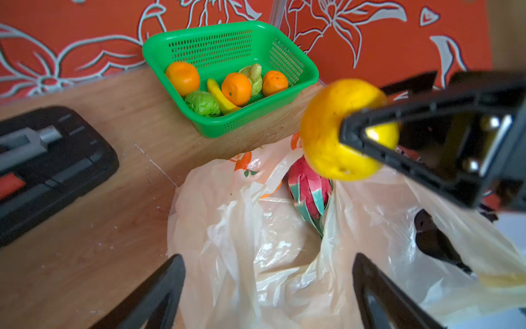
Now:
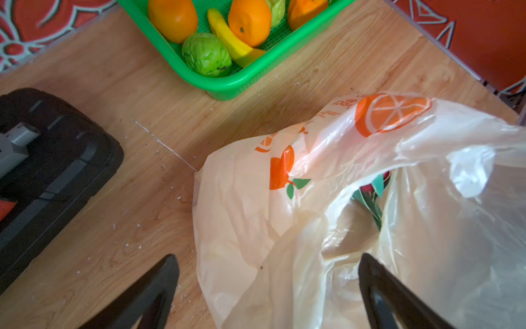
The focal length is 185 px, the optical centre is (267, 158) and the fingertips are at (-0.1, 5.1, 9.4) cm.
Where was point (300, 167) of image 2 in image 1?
[255, 162]
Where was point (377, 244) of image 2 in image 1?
[319, 253]
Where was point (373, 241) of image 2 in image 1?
[318, 254]
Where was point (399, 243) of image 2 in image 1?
[337, 254]
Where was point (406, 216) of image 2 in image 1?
[341, 231]
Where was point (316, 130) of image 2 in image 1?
[268, 147]
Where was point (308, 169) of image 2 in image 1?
[260, 166]
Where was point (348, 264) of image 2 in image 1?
[298, 274]
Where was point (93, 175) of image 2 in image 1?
[93, 174]
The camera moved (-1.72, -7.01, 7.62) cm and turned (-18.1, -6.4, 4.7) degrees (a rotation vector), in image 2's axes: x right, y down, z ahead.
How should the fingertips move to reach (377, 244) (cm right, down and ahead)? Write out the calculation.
In image 1: (319, 253)
Lens distortion: small
Without the rotation = (319, 253) rotated by (18.1, 6.4, -4.7) degrees = (341, 185)
Shift in y = 185 - 244 = -59 px
Pixels from centre = 185 - 158 = 27 px
Depth = (focal length * move down - pixels from centre * move ahead) / shift = (185 * (-7.01) - 27 * 7.62) / (-59) = (-1296.85 - 205.74) / (-59) = -1502.59 / (-59) = 25.5 cm
Right of the camera: about 15.2 cm
Down from the camera: about 11.2 cm
Offset = (right, down, depth) - fingertips = (15.2, 11.2, 25.5) - (-0.1, 5.1, 9.4) = (15.3, 6.1, 16.1) cm
If I closed now, would that point be between the fingertips? no
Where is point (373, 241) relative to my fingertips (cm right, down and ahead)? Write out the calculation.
In image 1: (318, 254)
Lens distortion: small
Without the rotation = (318, 254) rotated by (18.1, 6.4, -4.7) degrees = (340, 186)
Shift in y = 186 - 241 = -55 px
Pixels from centre = 186 - 158 = 28 px
Depth = (focal length * move down - pixels from centre * move ahead) / shift = (185 * (-7.01) - 28 * 7.62) / (-55) = (-1296.85 - 213.36) / (-55) = -1510.21 / (-55) = 27.5 cm
Right of the camera: about 15.9 cm
Down from the camera: about 11.7 cm
Offset = (right, down, depth) - fingertips = (15.9, 11.7, 27.5) - (-0.1, 5.1, 9.4) = (16.0, 6.6, 18.1) cm
If I closed now, would that point be between the fingertips? no
